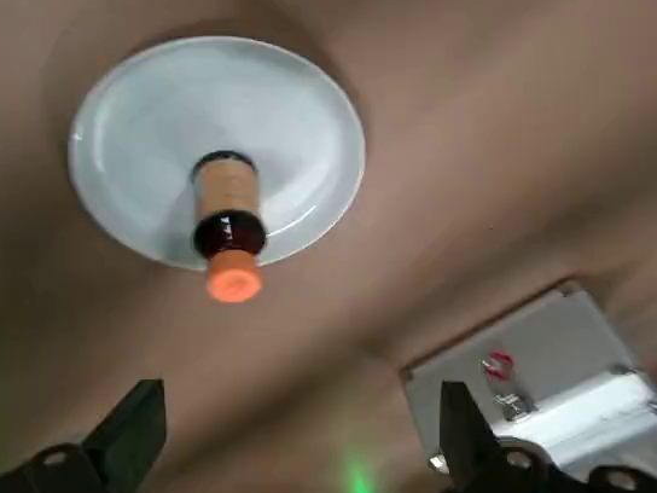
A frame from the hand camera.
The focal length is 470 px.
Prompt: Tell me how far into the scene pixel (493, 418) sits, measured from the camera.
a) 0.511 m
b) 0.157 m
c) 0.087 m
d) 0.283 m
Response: a

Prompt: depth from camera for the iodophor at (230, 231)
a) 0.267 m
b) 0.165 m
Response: a

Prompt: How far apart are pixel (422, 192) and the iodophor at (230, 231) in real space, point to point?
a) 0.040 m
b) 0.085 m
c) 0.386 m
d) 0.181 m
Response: d

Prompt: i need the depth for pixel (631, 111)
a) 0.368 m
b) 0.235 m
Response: a

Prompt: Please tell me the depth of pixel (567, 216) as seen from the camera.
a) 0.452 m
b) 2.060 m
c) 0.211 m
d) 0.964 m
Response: a

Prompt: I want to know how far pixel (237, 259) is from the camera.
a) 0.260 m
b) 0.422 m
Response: a

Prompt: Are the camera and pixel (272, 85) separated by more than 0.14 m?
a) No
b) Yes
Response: b

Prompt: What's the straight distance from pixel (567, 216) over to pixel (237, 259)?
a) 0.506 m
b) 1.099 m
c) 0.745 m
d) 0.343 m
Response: d

